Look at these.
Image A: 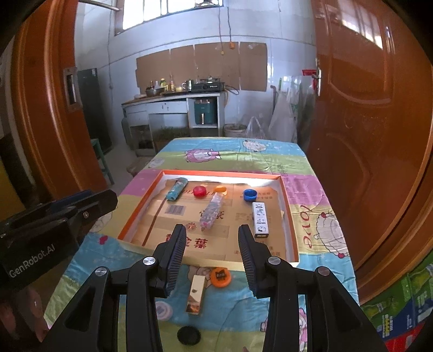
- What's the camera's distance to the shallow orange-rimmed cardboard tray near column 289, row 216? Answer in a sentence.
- The depth of the shallow orange-rimmed cardboard tray near column 289, row 216 is 279 mm.
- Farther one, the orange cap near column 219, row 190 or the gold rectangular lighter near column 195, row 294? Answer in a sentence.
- Between the orange cap near column 219, row 190 and the gold rectangular lighter near column 195, row 294, the one lying at greater depth is the orange cap.
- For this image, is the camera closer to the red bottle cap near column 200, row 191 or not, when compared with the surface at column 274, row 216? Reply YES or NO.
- NO
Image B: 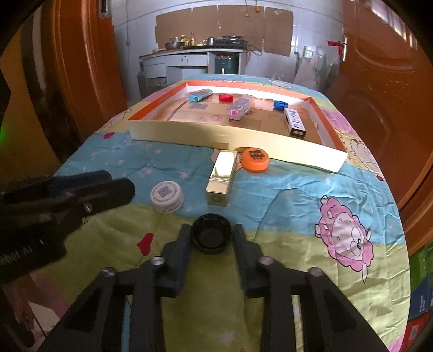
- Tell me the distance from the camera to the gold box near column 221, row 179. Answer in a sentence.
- The gold box near column 221, row 179 lies at roughly 147 mm from the camera.
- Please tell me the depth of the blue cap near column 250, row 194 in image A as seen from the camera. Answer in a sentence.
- In camera coordinates, the blue cap near column 250, row 194 in image A has a depth of 363 mm.
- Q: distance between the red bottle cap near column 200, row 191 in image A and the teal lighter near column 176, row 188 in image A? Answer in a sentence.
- distance from the red bottle cap near column 200, row 191 in image A to the teal lighter near column 176, row 188 in image A is roughly 55 mm
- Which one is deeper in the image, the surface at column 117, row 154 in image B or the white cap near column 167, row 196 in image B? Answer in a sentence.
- In terms of distance to the camera, between the white cap near column 167, row 196 in image B and the surface at column 117, row 154 in image B the larger belongs to the surface at column 117, row 154 in image B.
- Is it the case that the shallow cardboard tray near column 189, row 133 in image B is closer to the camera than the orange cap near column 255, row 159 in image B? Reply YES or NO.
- NO
